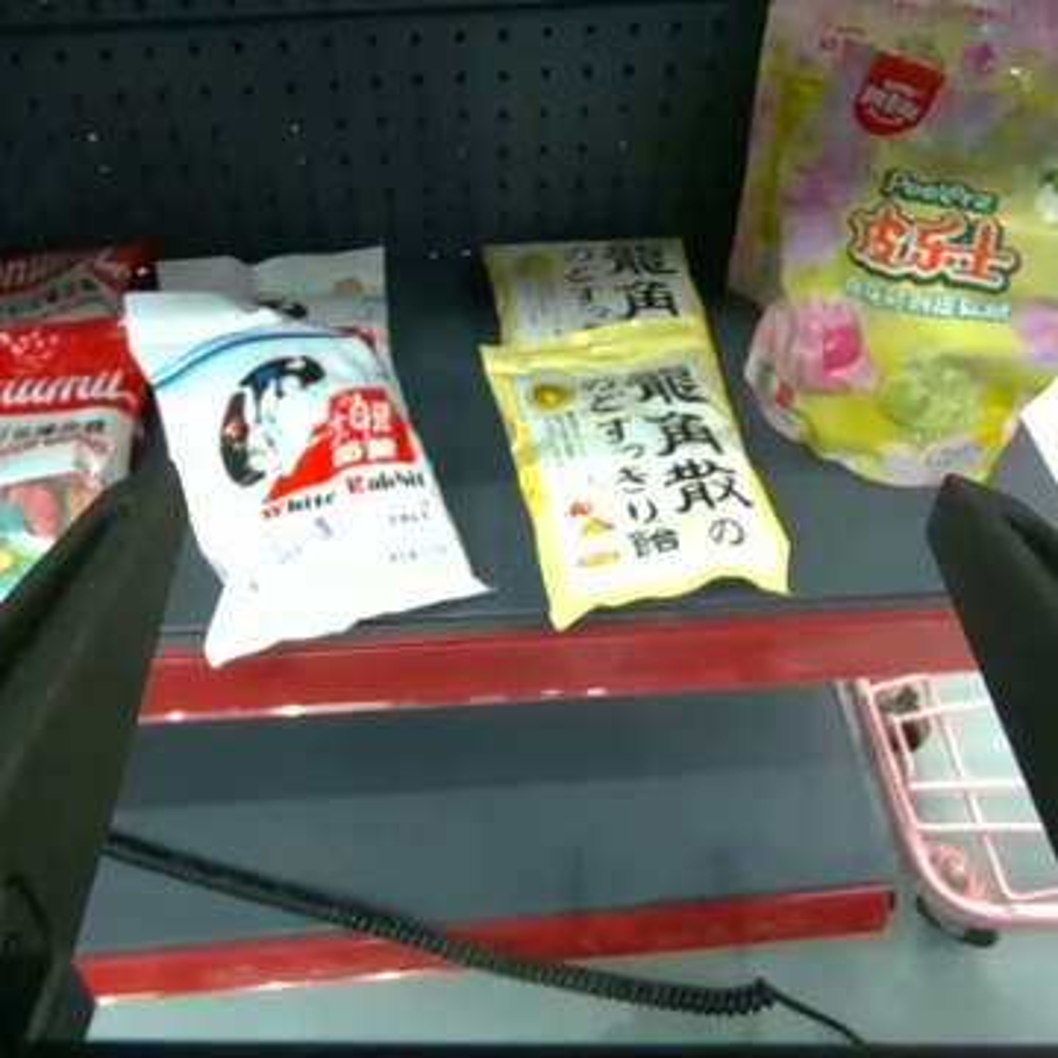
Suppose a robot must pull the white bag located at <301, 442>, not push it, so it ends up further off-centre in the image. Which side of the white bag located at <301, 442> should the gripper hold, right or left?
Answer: left
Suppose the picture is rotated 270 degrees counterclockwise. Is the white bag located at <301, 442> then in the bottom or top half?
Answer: top
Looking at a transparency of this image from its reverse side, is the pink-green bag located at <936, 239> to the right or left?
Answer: left
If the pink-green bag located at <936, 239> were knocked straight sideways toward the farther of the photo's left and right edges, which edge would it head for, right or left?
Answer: left
